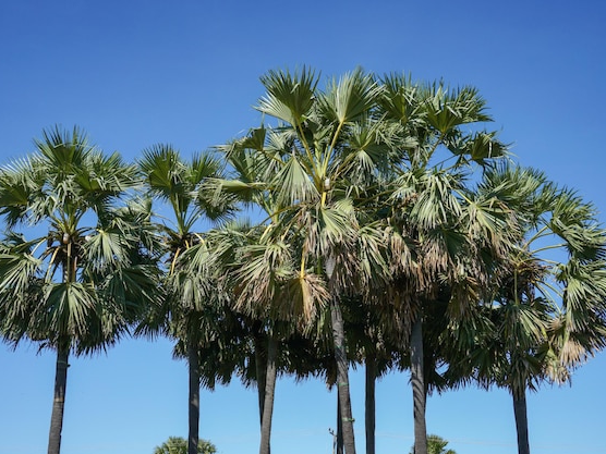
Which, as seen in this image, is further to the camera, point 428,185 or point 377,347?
point 377,347

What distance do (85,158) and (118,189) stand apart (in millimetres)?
1071

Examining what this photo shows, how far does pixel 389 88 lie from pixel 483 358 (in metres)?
6.87

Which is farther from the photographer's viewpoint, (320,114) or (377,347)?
(377,347)

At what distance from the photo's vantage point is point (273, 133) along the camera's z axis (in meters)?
20.0

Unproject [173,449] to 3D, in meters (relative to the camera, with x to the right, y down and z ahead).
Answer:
(-5.93, 10.21, 42.42)

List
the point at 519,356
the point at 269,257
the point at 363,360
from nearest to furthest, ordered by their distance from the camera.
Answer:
the point at 269,257 → the point at 519,356 → the point at 363,360

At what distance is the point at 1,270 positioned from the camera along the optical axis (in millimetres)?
19345

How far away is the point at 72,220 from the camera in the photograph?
2033cm

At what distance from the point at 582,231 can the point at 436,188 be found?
4887 millimetres

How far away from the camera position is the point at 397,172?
19442 mm

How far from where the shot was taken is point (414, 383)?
18724 millimetres

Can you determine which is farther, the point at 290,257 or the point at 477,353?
the point at 477,353

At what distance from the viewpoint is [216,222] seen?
2376cm

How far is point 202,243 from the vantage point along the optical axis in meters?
22.2

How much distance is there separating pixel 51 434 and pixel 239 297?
557cm

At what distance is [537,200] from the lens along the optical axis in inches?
872

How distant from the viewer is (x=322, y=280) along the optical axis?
16.9 m

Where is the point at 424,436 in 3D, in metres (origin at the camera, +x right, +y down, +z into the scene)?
(2.45, 4.23, 18.66)

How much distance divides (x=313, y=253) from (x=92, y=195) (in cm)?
601

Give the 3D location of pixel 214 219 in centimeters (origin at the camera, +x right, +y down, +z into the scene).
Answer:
(-228, -20, 2367)

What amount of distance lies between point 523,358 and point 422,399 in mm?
3804

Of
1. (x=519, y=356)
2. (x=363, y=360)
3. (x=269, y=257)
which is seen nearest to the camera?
(x=269, y=257)
